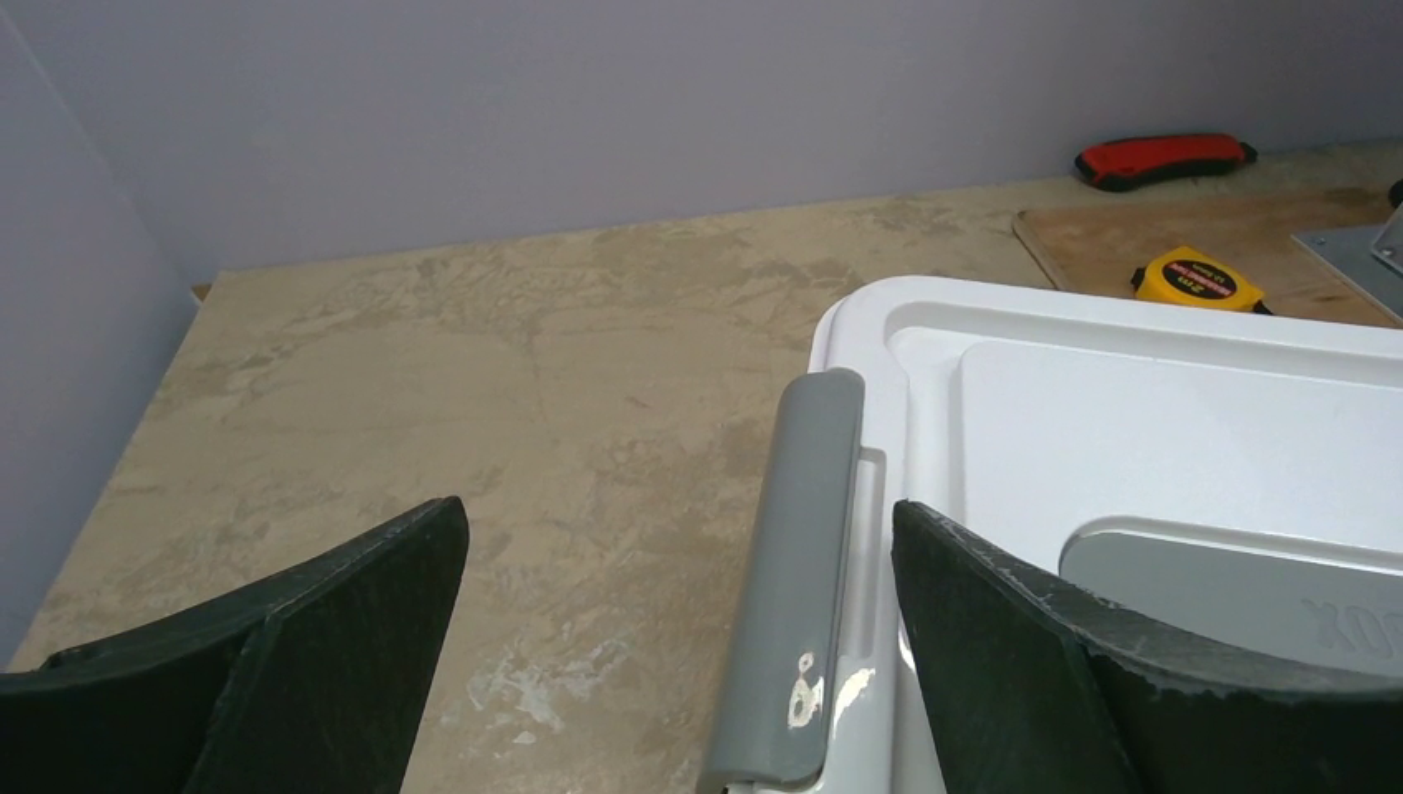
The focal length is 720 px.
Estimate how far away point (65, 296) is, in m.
0.384
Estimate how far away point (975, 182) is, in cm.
56.3
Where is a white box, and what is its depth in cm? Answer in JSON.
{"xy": [1158, 399], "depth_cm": 19.5}
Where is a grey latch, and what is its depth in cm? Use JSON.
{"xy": [803, 564], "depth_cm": 15.2}
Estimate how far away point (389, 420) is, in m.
0.399
